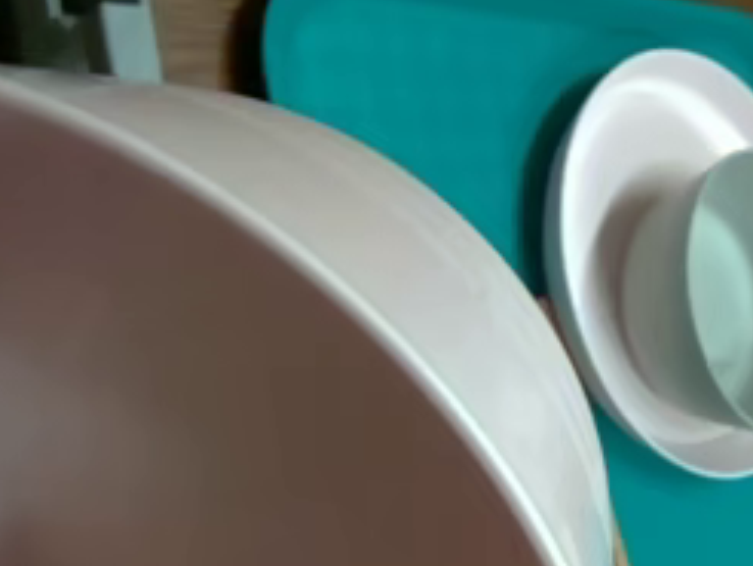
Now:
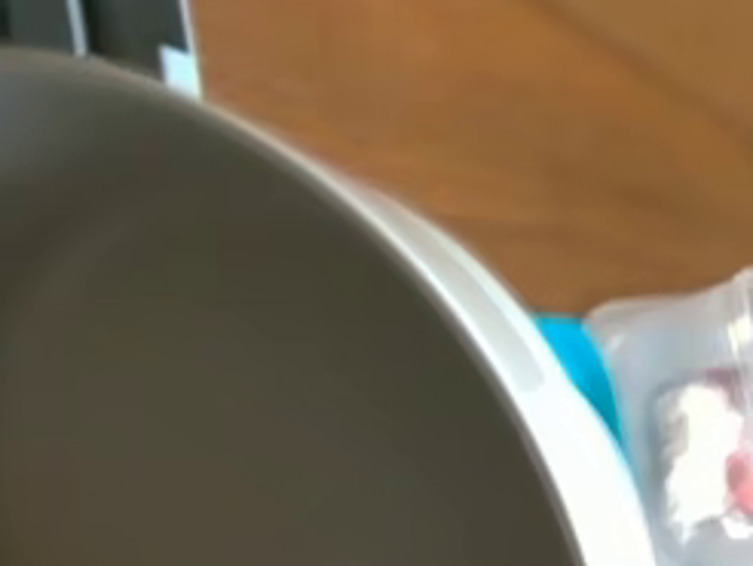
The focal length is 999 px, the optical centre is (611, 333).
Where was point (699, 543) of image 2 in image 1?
out of view
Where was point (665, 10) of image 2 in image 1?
out of view
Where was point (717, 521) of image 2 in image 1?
out of view
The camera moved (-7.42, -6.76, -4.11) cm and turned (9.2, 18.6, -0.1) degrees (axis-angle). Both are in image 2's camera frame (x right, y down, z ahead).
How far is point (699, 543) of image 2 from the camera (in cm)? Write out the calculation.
In image 1: out of view, so can't triangulate
Estimated depth ≈ 61.7 cm
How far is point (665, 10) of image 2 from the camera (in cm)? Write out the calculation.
In image 1: out of view, so can't triangulate
Estimated depth ≈ 70.5 cm
